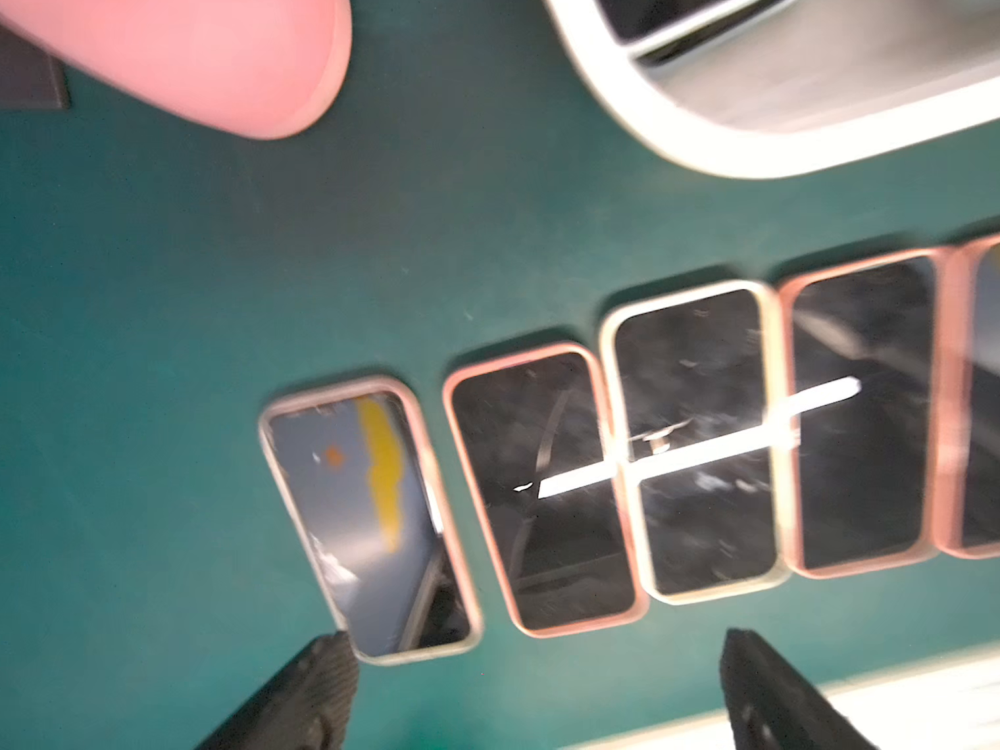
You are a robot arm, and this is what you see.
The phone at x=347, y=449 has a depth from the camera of 22.8 cm.
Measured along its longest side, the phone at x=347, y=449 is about 16.4 cm.
